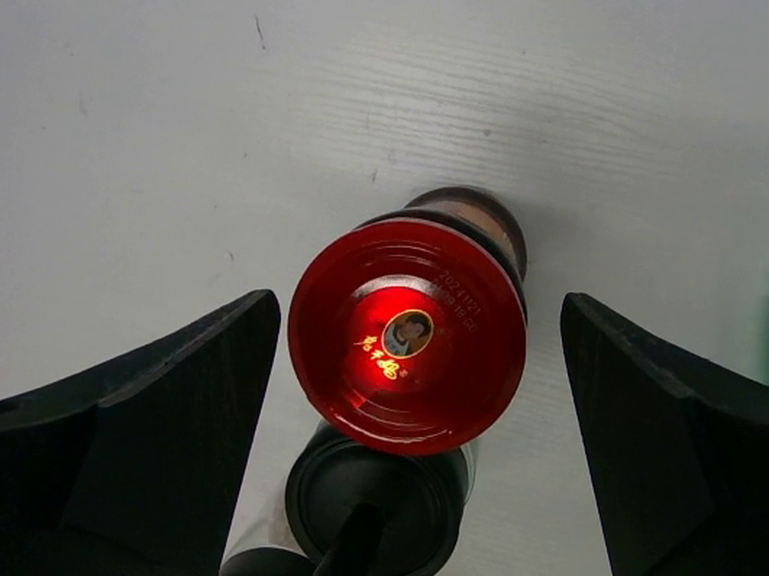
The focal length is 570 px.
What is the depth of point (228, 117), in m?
0.29
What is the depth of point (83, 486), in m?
0.07
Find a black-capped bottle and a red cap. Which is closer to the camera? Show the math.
Black-capped bottle: at (375, 505), depth ≈ 18.5 cm
Red cap: at (406, 335), depth ≈ 14.8 cm
Comparison: 14.8 < 18.5
Answer: red cap
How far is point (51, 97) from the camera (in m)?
0.30
